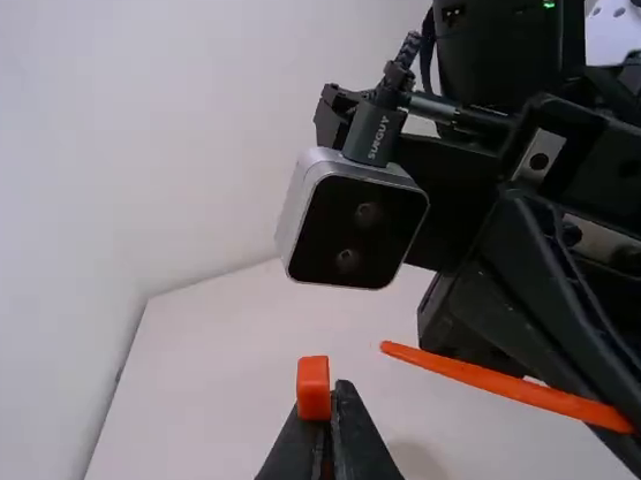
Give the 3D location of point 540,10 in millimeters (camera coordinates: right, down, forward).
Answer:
(95, -99, 193)

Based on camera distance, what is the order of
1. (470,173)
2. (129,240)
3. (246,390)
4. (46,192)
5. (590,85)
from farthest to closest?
1. (129,240)
2. (46,192)
3. (246,390)
4. (590,85)
5. (470,173)

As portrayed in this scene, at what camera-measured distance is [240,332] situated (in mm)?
754

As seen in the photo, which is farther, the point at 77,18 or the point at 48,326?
the point at 77,18

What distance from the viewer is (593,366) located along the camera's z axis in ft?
0.328

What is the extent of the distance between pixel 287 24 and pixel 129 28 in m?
0.272

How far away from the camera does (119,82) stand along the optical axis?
0.804 m

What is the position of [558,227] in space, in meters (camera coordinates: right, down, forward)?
(0.068, -0.004, 0.127)

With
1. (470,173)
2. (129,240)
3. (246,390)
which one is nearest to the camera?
(470,173)

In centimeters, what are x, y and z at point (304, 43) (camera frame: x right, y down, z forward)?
(-2.9, -36.1, 82.5)

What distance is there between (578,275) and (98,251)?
2.844 feet

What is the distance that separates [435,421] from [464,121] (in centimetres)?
39.8

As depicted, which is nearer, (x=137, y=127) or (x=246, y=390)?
(x=246, y=390)

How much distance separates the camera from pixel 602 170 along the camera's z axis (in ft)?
0.465

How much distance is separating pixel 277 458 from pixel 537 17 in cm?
20.9

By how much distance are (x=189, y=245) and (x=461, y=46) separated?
819 millimetres

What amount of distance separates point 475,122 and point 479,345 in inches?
3.48

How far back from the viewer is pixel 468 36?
0.670 ft

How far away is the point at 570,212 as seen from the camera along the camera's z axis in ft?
0.448

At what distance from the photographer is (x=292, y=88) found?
33.53 inches

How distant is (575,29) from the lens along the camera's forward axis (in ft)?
0.694

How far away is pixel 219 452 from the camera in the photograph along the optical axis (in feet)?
1.743

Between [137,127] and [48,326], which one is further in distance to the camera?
[137,127]
